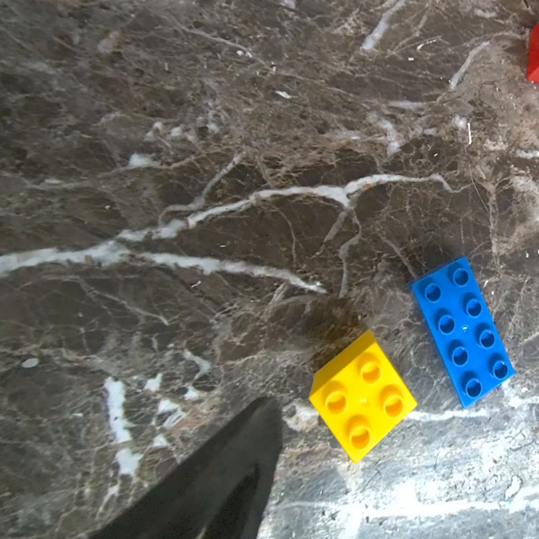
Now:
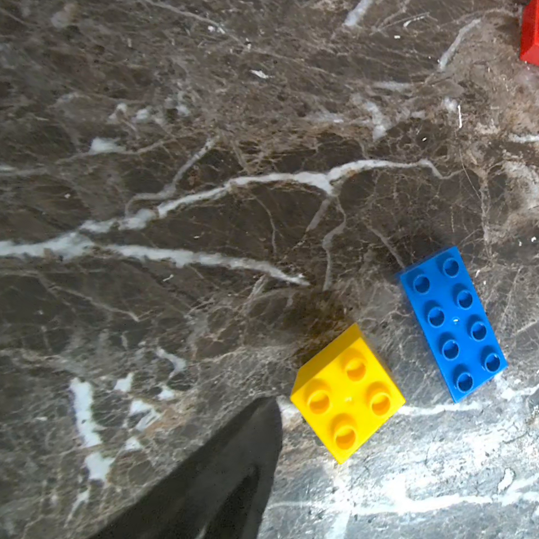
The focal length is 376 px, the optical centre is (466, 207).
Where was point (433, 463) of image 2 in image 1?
[442, 468]
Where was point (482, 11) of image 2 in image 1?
[491, 34]
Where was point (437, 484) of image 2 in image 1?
[446, 488]
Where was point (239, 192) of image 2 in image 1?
[263, 204]
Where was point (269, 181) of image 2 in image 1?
[290, 193]
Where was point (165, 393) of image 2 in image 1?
[191, 393]
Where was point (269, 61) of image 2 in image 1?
[292, 82]
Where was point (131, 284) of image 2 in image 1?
[162, 289]
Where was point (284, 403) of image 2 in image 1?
[301, 405]
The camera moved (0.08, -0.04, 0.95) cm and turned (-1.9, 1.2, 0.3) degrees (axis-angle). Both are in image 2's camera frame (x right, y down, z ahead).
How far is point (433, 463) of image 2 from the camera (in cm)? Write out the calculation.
In image 1: (442, 468)
Lens distortion: small, but non-square pixels can throw off triangulation
Depth ≈ 19.1 cm
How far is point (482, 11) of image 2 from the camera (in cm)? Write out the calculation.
In image 1: (491, 34)
Lens distortion: small, but non-square pixels can throw off triangulation
Depth ≈ 22.8 cm
